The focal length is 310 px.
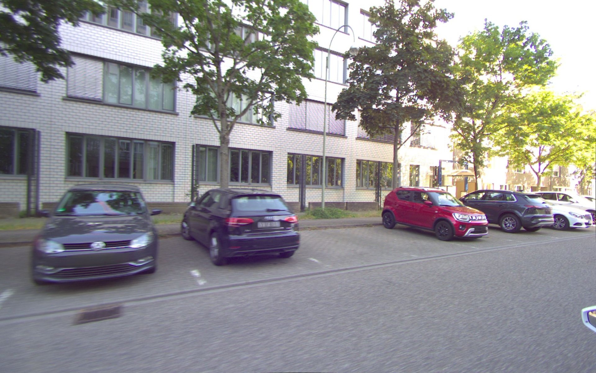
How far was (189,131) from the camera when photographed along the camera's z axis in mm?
16347

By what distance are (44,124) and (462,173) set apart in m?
28.0

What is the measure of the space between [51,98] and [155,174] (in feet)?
17.2

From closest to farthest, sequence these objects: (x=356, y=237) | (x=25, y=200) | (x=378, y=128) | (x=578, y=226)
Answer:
(x=356, y=237), (x=25, y=200), (x=578, y=226), (x=378, y=128)

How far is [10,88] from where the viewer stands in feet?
42.4

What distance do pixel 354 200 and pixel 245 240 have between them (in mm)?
13238

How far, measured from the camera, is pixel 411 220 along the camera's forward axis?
1072cm

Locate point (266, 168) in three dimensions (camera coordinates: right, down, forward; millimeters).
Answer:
(-2257, -1308, 20578)

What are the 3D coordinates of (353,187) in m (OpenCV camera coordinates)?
(3.80, -0.09, 22.05)

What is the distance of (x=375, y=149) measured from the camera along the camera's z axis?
23144 millimetres

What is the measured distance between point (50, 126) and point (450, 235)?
16.6 m

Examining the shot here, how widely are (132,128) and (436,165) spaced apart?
849 inches

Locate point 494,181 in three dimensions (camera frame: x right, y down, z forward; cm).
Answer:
(2006, -71, 3152)

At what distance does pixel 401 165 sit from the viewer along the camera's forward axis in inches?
971

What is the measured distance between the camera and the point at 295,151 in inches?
774

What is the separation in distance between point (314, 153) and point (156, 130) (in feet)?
31.7

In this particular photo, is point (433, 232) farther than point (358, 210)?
No

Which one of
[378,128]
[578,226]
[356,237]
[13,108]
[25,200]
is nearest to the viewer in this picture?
[356,237]

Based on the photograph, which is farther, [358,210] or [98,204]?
[358,210]

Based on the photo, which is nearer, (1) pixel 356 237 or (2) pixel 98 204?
(2) pixel 98 204

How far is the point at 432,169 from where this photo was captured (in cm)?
2609

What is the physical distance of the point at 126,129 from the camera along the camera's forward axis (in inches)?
586

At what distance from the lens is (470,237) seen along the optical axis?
32.8ft
